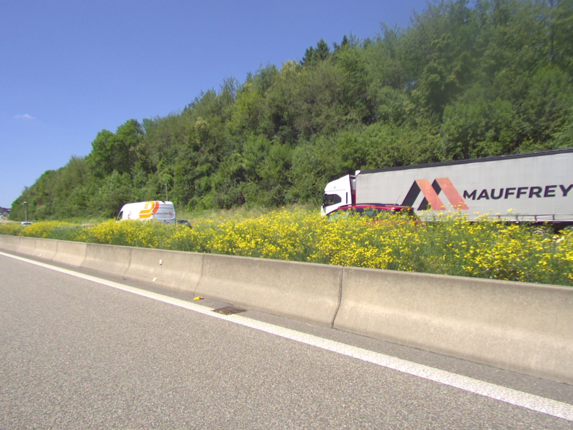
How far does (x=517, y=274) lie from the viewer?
4586 millimetres

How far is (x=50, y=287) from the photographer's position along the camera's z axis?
8922 millimetres

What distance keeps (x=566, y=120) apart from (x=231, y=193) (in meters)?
34.5

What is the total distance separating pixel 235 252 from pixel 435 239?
4.07 m

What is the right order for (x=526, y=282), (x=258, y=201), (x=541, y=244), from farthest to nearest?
(x=258, y=201) → (x=541, y=244) → (x=526, y=282)

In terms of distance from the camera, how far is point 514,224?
462cm

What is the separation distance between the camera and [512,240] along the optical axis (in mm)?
4685

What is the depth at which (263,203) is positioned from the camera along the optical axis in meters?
43.5

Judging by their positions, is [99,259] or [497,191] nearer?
[99,259]

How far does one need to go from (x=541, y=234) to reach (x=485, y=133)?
26.6 m

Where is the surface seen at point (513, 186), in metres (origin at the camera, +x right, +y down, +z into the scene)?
(10.06, -1.23, 17.37)

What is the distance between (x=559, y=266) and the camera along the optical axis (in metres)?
4.15

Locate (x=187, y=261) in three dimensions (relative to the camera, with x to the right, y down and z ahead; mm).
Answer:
(-2125, 963, 8256)

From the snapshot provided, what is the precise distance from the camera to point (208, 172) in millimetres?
62000

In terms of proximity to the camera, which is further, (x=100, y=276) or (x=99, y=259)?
(x=99, y=259)

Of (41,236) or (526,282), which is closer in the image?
(526,282)

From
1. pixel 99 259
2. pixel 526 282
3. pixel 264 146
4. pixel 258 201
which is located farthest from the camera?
pixel 264 146

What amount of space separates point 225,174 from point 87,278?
4383 cm

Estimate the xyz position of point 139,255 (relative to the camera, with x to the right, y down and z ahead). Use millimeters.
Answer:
(-3803, 1007, 9938)

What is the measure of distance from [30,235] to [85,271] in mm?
9462

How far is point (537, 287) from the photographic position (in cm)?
381

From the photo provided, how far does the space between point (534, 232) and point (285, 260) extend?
11.4 ft

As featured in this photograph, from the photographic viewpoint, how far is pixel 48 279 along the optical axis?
10356 millimetres
